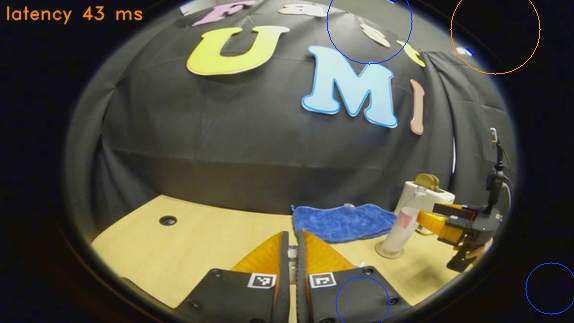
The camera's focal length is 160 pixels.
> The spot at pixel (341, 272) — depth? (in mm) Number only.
59
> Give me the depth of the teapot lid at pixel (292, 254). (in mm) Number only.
94
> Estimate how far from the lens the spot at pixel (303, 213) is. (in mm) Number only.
450
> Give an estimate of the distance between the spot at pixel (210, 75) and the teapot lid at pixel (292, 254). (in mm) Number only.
534
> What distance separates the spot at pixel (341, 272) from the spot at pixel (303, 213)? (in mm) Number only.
408
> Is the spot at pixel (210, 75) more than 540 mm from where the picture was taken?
No
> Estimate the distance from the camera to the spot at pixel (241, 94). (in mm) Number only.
396
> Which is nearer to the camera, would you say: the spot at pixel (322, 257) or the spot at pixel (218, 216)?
spot at pixel (322, 257)
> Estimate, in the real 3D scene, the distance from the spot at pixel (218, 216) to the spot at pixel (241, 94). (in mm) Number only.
429
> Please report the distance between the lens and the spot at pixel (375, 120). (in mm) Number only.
451
